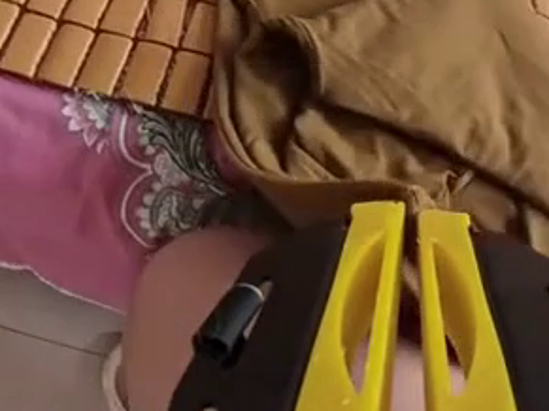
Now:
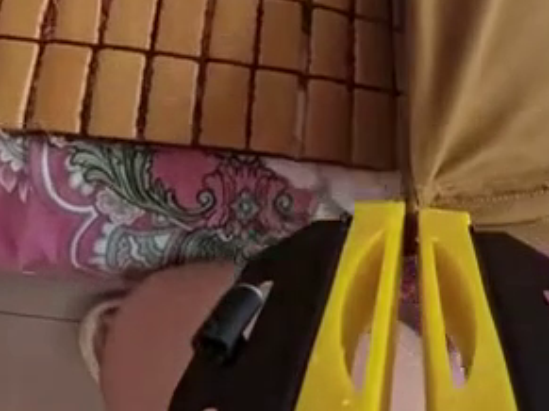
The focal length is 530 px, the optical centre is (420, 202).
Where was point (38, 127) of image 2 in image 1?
[124, 96]
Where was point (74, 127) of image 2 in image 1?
[152, 100]
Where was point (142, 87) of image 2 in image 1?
[205, 82]
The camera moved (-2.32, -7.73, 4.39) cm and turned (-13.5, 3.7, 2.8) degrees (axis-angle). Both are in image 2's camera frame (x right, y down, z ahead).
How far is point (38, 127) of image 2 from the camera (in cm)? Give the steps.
Match in image 1: (124, 96)
Lens distortion: too large to triangulate
Estimated depth: about 19.2 cm
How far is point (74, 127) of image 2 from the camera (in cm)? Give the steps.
Match in image 1: (152, 100)
Lens distortion: too large to triangulate
Estimated depth: about 19.9 cm
